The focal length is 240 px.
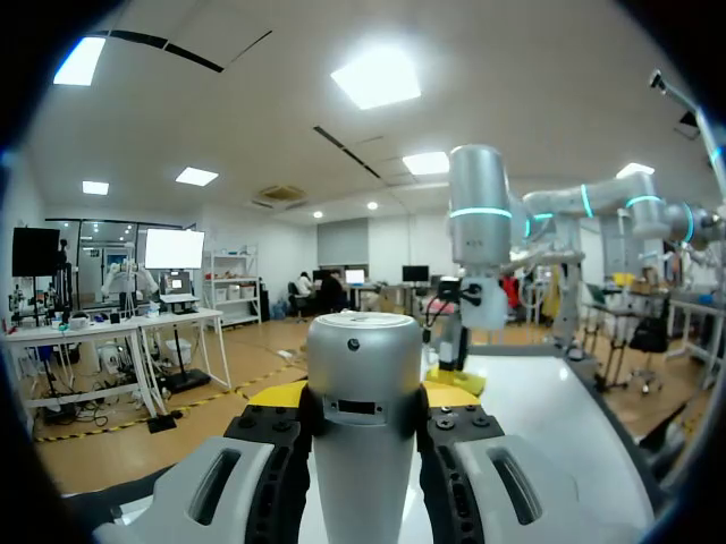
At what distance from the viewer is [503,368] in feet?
1.861

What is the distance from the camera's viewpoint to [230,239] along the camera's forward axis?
175.42 inches

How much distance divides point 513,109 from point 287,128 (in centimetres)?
240.0

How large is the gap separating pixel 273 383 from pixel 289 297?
132.44 inches

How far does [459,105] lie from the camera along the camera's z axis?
177.9 cm

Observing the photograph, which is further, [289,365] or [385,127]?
[289,365]

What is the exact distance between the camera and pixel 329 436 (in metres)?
0.084

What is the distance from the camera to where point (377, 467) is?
7.9cm

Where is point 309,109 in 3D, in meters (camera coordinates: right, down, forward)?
(-0.584, -1.682, 1.873)

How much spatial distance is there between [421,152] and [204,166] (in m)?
3.058

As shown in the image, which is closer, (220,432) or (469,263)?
(469,263)

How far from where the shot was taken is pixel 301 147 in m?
2.620

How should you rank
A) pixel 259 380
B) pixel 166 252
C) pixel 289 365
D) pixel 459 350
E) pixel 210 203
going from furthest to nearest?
1. pixel 210 203
2. pixel 289 365
3. pixel 259 380
4. pixel 166 252
5. pixel 459 350

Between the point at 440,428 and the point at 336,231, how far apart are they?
5961mm

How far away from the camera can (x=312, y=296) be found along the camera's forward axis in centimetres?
538.7

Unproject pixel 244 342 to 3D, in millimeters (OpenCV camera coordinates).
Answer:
(-1912, 964, 3270)

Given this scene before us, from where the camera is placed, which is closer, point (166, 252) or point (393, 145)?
point (166, 252)

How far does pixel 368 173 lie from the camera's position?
11.627ft

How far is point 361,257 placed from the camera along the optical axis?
560.8 cm

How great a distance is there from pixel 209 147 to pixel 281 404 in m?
3.309

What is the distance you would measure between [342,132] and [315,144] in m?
0.416

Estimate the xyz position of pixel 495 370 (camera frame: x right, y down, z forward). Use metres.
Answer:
(0.353, 0.251, 0.573)

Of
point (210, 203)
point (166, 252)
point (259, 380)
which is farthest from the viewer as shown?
point (210, 203)
